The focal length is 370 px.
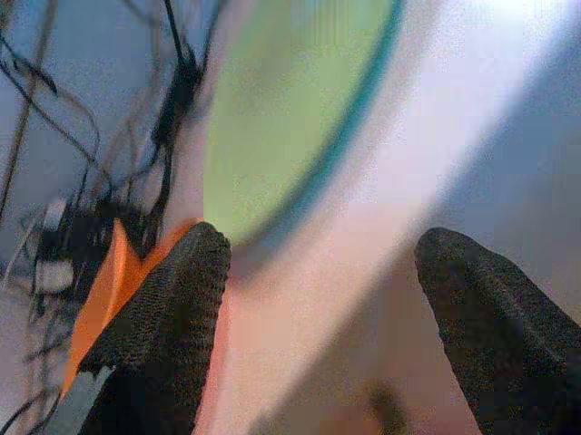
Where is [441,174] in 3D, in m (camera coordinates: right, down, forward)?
(0.047, -0.014, 0.118)

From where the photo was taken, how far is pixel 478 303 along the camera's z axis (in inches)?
2.93

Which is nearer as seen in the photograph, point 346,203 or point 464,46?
point 464,46

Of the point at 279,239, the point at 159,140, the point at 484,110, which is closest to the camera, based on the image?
the point at 484,110

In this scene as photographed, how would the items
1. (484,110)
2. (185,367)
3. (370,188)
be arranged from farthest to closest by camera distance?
(370,188)
(484,110)
(185,367)

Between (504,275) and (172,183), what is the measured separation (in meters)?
0.49

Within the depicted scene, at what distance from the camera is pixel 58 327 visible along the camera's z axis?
0.61 meters

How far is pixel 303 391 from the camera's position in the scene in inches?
6.09

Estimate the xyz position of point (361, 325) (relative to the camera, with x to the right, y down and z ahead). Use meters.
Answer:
(0.025, 0.040, 0.138)

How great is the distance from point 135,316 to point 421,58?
0.436ft

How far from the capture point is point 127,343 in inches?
2.41

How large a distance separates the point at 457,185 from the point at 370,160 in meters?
0.04

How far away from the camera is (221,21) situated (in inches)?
20.72

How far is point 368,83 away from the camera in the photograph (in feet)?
0.52

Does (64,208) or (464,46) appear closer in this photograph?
(464,46)

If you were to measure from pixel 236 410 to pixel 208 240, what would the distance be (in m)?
0.14

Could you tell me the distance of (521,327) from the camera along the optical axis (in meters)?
0.06

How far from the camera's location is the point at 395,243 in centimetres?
12.7

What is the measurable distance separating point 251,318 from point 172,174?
1.264ft

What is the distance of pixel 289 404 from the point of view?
6.25 inches

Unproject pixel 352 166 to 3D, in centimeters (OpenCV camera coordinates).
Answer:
(2.5, -2.3, 15.8)

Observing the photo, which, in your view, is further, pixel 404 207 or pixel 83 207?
pixel 83 207

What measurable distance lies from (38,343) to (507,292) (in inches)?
28.12
